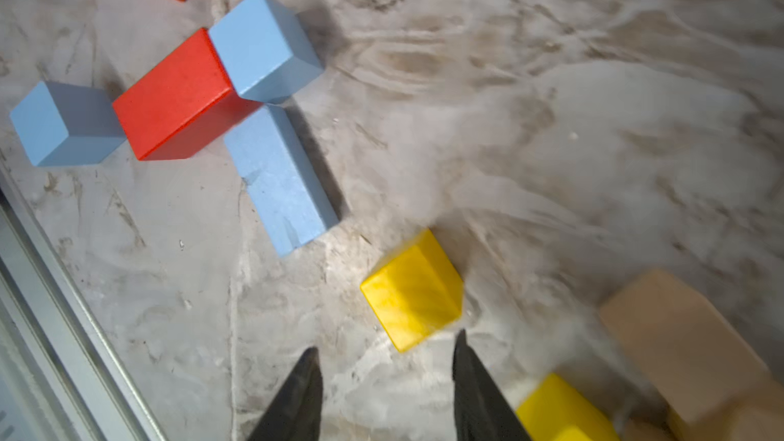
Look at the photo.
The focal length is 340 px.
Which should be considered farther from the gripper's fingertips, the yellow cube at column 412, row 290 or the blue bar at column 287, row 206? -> the blue bar
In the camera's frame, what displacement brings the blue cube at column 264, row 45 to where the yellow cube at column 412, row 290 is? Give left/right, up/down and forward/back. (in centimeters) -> right: 5.8cm, down: 8.8cm, back: 0.9cm
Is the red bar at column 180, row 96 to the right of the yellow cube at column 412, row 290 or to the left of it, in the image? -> left
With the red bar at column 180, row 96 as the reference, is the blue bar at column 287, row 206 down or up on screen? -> down
